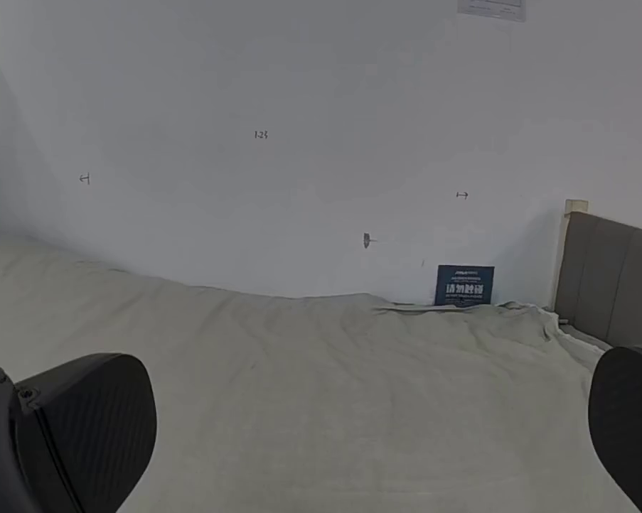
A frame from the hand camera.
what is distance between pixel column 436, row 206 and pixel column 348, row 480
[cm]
84.3 cm
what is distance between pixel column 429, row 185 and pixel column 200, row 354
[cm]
76.6 cm
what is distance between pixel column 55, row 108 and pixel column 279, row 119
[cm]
87.0 cm
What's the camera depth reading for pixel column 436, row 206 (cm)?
114.4 cm
